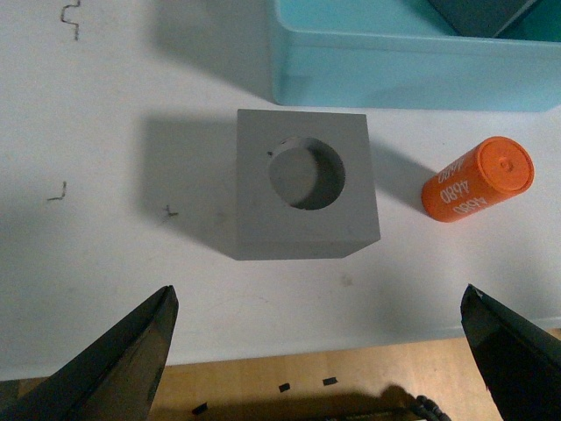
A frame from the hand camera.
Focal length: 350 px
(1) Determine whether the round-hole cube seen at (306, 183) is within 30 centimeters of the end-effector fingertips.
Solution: yep
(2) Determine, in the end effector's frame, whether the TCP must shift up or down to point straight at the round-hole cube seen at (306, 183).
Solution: down
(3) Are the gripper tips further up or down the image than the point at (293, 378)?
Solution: up
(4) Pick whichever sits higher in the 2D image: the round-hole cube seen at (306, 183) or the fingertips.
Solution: the round-hole cube seen at (306, 183)
